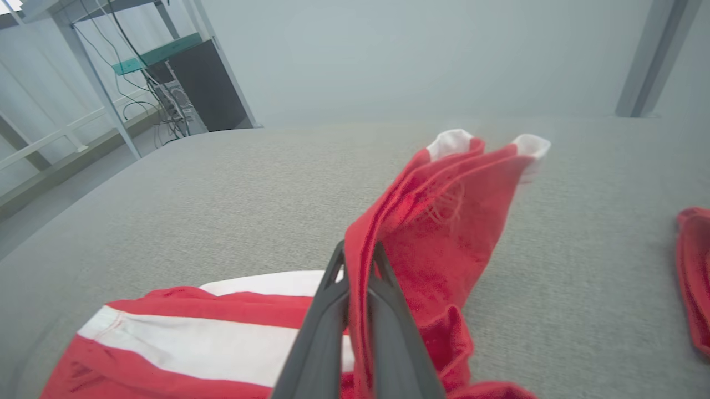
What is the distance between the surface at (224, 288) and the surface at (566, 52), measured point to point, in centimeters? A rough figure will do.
Approximately 68 centimeters.

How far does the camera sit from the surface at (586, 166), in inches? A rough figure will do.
Approximately 9 inches.

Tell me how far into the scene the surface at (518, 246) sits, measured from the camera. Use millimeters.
Approximately 189 millimeters.

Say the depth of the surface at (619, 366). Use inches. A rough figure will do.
Approximately 5 inches.

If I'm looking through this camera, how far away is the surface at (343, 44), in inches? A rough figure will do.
Approximately 26 inches.

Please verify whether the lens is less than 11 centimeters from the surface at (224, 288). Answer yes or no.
No.

